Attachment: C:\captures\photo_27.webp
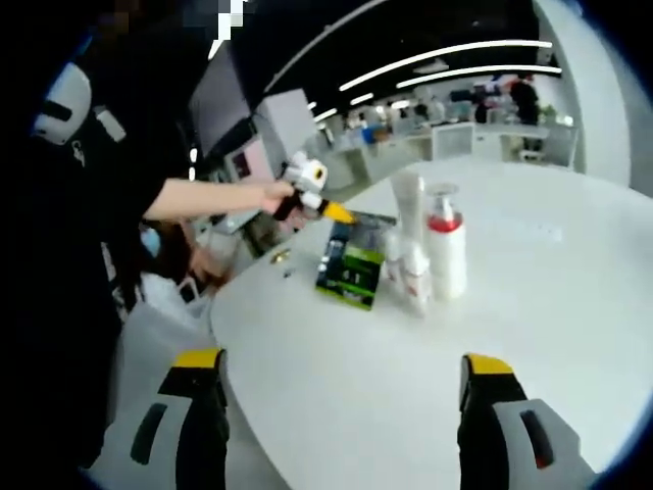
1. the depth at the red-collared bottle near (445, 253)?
Around 9.7 inches.
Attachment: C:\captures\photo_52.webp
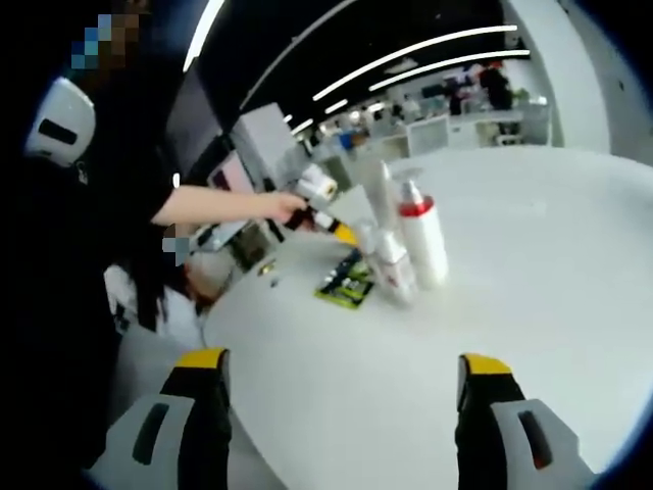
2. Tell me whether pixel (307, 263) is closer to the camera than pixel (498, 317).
no
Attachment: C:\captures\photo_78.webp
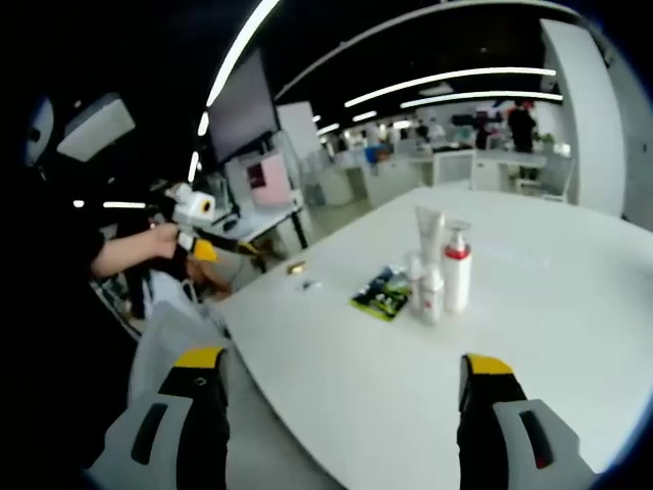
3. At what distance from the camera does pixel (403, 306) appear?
I'd estimate 16.1 inches.
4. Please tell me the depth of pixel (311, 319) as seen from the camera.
It's about 17.7 inches away.
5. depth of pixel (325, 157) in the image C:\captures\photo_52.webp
129.9 inches, roughly.
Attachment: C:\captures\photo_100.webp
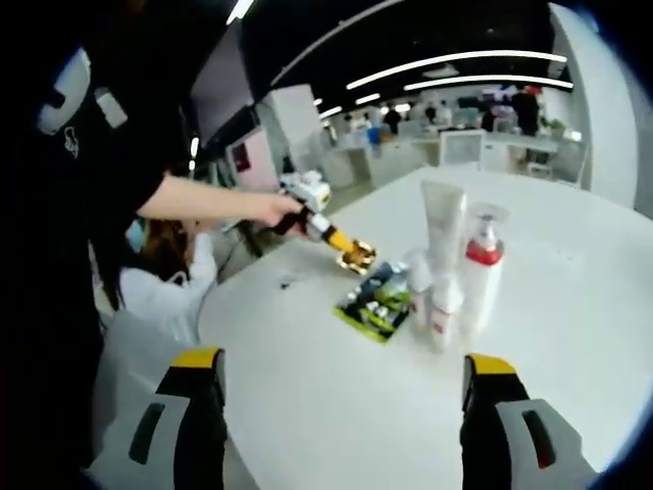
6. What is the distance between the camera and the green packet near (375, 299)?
13.6 inches from the camera.
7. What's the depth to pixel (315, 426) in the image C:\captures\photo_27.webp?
Its depth is about 7.8 inches.
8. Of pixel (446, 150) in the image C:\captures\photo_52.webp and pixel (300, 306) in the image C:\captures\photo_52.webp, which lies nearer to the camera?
It's pixel (300, 306) in the image C:\captures\photo_52.webp.
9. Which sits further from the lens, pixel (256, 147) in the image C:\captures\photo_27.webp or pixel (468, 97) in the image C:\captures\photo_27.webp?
The farther one is pixel (468, 97) in the image C:\captures\photo_27.webp.
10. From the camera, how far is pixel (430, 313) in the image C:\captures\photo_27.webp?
I'd say 11.3 inches.
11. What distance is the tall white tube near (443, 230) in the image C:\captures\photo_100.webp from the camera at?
About 8.5 inches.
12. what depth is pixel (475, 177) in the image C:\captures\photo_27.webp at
I'd say 25.5 inches.
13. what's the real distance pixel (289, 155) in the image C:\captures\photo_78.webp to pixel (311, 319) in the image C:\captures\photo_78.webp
roughly 178.7 inches
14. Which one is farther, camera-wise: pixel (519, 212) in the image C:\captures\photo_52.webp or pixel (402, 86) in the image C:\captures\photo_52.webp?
Looks like pixel (402, 86) in the image C:\captures\photo_52.webp.
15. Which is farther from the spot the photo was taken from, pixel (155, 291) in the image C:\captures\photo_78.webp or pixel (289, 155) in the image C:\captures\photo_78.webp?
Pixel (289, 155) in the image C:\captures\photo_78.webp sits farther back.
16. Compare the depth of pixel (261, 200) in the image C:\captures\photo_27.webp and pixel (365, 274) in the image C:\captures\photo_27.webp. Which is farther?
Pixel (261, 200) in the image C:\captures\photo_27.webp.
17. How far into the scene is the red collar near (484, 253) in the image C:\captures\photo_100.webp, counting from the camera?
It's about 7.0 inches away.
